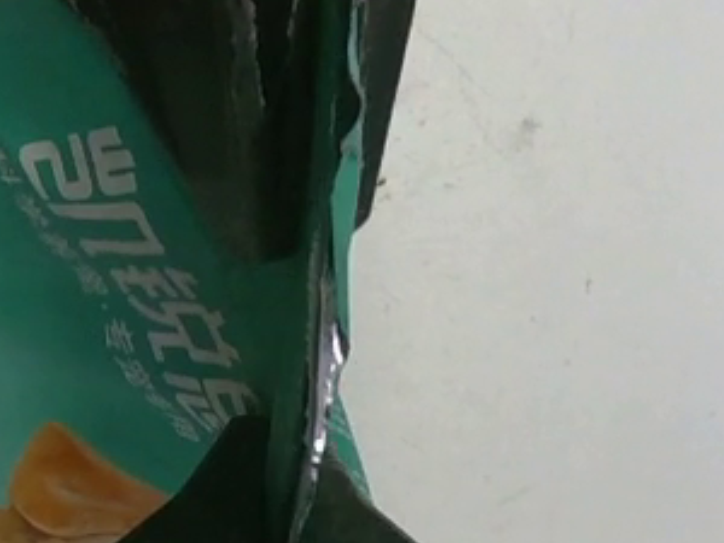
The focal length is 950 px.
Prompt: Give an estimate of the distance between the spot at pixel (310, 481) and the spot at pixel (713, 346). In millimeters, please.
Response: 575

Prompt: Between the spot at pixel (510, 20) and the spot at pixel (713, 346), which is further from where the shot was taken?
Response: spot at pixel (713, 346)

Prompt: What's the distance to the spot at pixel (310, 481) from the camera position, in millimeters?
Response: 108

Prompt: Looking at this photo, what's the depth of the spot at pixel (590, 6), in millimeters?
Response: 551

Prompt: Which is closer to where the photo was taken from, the spot at pixel (647, 384) or the spot at pixel (384, 223)?
Response: spot at pixel (384, 223)

Prompt: Give the 3D distance separating the spot at pixel (647, 384) and the spot at pixel (384, 223). In millimeters, please.
Response: 220

